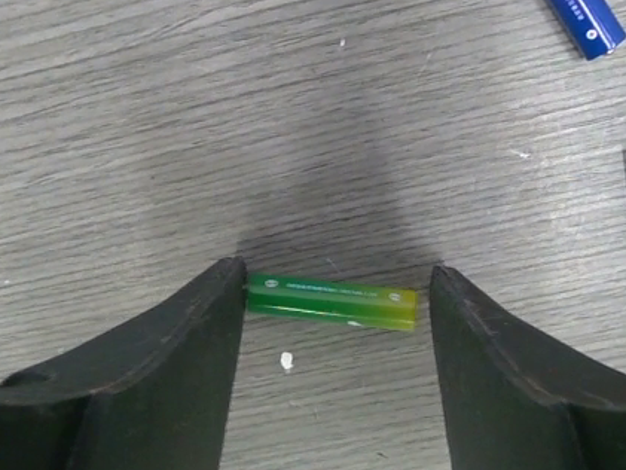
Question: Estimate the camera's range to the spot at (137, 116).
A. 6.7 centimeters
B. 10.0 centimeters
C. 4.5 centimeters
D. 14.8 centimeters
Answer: D. 14.8 centimeters

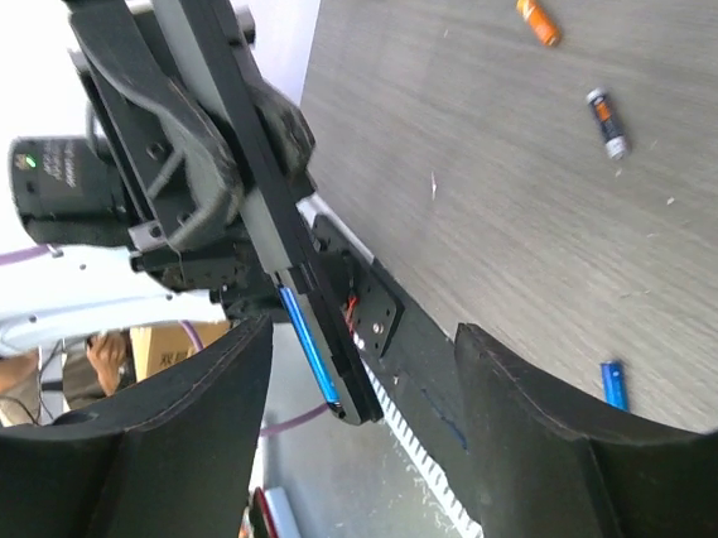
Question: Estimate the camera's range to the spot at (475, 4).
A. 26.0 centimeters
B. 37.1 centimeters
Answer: B. 37.1 centimeters

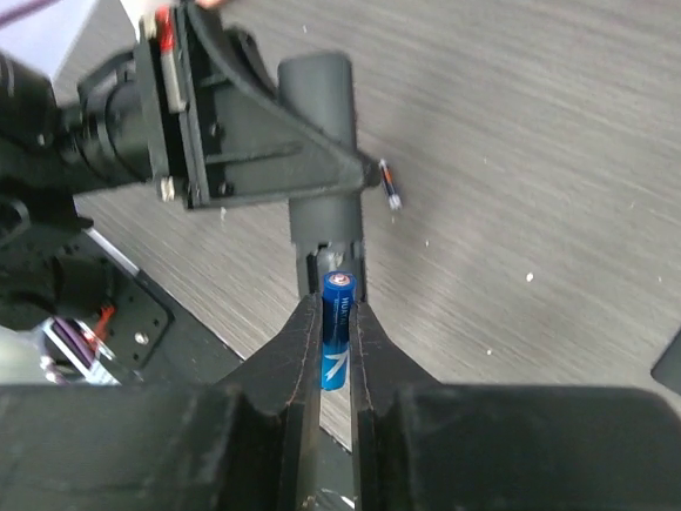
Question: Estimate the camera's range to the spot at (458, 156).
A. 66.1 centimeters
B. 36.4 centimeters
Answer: B. 36.4 centimeters

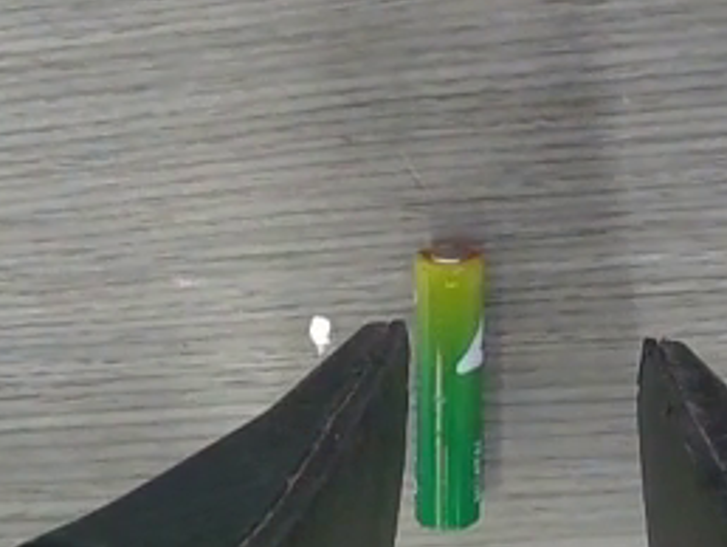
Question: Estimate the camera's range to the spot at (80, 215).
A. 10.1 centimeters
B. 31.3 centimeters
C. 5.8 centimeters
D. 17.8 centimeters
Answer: D. 17.8 centimeters

